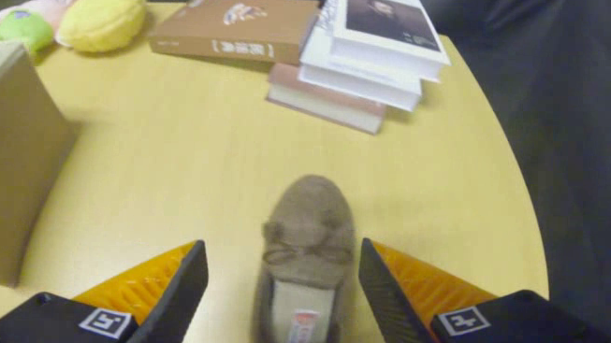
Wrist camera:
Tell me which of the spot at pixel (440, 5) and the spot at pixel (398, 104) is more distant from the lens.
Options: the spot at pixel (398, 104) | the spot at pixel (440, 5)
the spot at pixel (440, 5)
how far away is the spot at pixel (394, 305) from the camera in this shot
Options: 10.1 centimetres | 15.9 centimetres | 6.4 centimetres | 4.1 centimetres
10.1 centimetres
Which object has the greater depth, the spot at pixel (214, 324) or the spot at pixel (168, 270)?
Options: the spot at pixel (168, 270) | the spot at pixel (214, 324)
the spot at pixel (214, 324)
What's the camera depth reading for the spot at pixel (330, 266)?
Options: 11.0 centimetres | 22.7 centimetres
22.7 centimetres
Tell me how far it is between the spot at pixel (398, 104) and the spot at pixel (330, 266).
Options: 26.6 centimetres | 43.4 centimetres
26.6 centimetres
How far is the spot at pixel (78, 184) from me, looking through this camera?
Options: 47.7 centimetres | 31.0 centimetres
31.0 centimetres
